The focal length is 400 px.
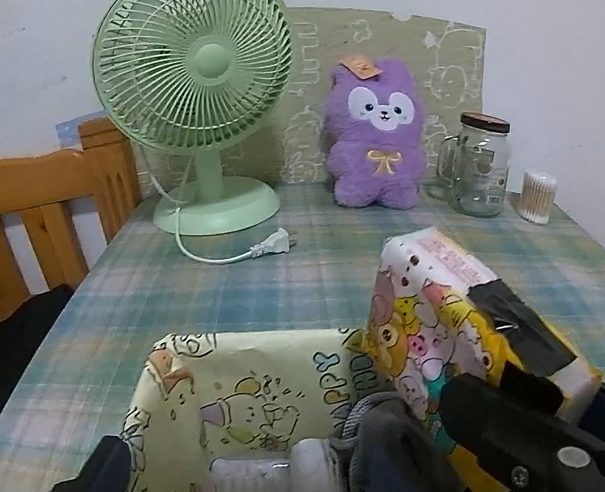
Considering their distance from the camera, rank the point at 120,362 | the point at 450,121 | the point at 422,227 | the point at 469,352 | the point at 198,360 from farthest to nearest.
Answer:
the point at 450,121 → the point at 422,227 → the point at 120,362 → the point at 198,360 → the point at 469,352

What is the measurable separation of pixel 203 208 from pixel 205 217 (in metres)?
0.021

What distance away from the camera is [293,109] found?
58.6 centimetres

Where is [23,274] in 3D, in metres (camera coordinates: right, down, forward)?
(-0.549, 0.031, 0.663)

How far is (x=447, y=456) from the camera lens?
104 millimetres

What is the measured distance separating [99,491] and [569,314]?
1.379 ft

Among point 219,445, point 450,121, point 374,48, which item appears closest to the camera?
point 219,445

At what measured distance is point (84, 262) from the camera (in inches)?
26.06

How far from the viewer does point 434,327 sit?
0.106m

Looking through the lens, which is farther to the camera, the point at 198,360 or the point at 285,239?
the point at 285,239

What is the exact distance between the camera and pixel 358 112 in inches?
20.26

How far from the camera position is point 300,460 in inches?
5.79

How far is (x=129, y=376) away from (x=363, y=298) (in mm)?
211

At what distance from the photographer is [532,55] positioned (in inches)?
21.21

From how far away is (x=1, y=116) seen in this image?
52.4 centimetres

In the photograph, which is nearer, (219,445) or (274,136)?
(219,445)

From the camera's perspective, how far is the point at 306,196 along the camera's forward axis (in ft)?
1.914

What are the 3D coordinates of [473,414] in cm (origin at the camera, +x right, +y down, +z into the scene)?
(4.4, 3.9, 8.8)

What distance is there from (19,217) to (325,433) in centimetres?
68.4

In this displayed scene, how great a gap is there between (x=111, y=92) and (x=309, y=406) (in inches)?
13.17

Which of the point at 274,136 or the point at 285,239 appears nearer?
the point at 285,239

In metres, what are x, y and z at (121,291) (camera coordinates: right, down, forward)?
(-0.180, 0.041, 0.374)

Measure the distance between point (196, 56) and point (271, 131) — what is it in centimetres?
25.9
